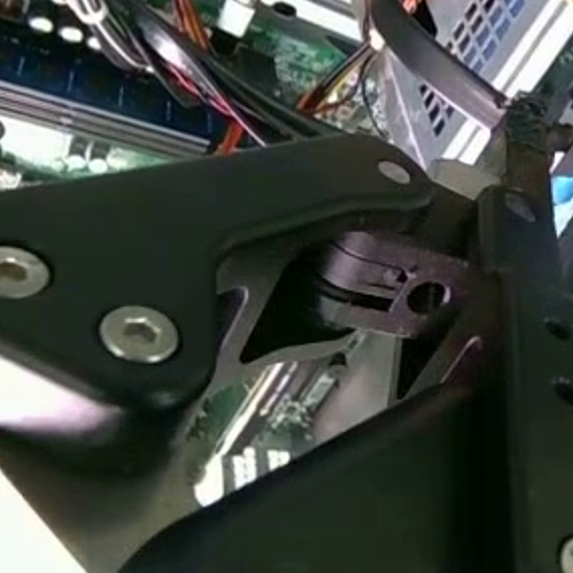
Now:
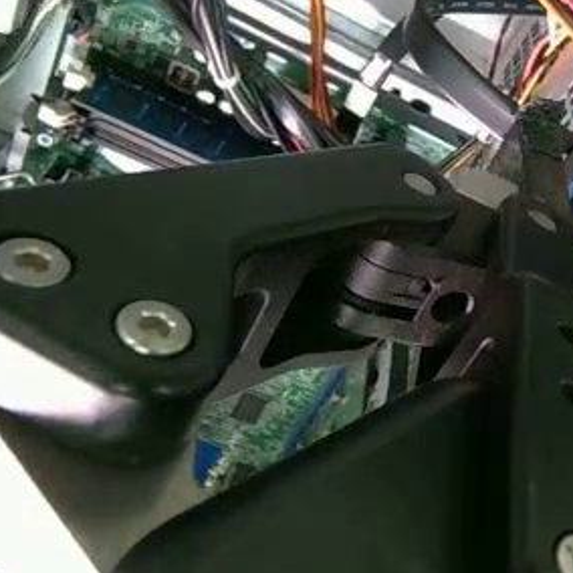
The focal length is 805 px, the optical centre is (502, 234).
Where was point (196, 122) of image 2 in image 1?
[35, 55]
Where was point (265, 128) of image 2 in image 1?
[137, 59]
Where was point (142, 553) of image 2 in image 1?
on the gripper
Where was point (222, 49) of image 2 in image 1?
out of view
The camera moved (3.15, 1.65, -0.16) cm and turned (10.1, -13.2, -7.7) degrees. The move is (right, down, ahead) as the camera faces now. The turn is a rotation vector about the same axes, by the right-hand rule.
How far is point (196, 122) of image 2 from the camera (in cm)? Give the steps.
Same point in image 1: (35, 55)
Lens distortion: too large to triangulate
Depth ~ 30.3 cm
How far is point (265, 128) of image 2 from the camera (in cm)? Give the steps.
Same point in image 1: (137, 59)
Lens distortion: small
With the camera's turn undone = (137, 59) rotated by (-10.1, 13.2, 7.7) degrees = (363, 180)
Shift in x = 363 - 265 = 98 px
Pixels from centre = 363 - 502 = -139 px
Depth = (focal length * move right - pixels from centre * move ahead) / shift = (805 * 3.15 - (-139) * (-0.16)) / 98 = (2535.75 - 22.24) / 98 = 2513.51 / 98 = 25.6 cm
